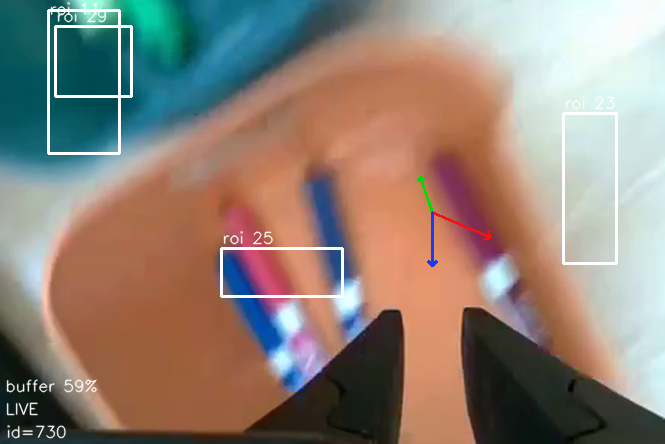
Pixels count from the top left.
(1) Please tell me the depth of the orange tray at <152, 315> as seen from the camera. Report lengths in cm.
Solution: 18.7 centimetres
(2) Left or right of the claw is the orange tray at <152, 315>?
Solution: Left
